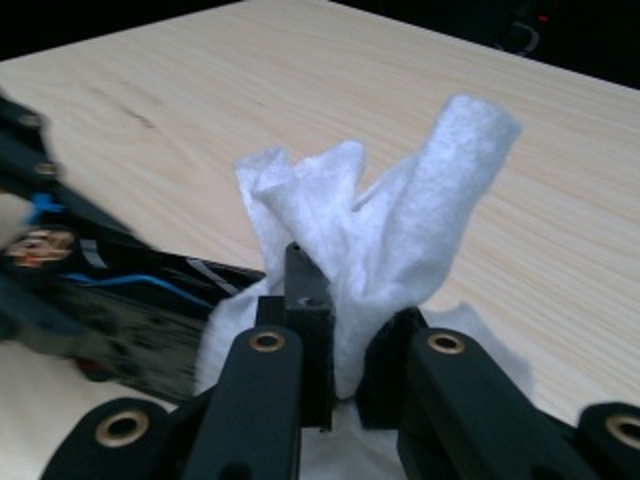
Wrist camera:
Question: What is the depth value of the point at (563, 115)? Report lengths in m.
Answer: 0.347

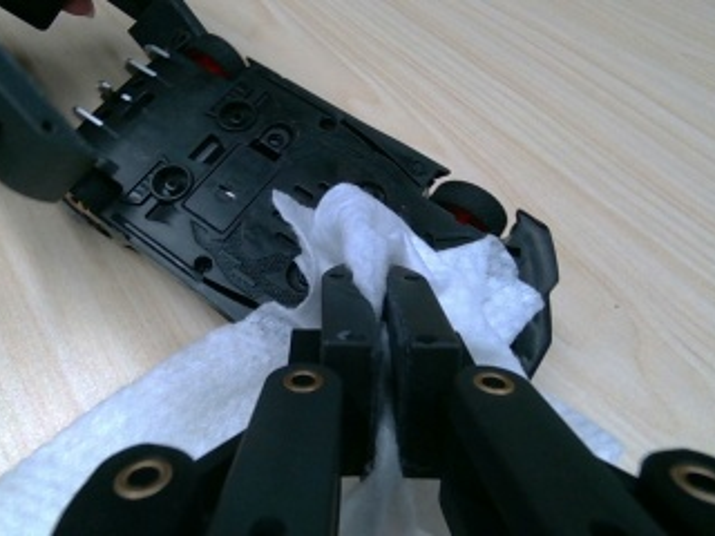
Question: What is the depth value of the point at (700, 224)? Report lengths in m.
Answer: 0.186

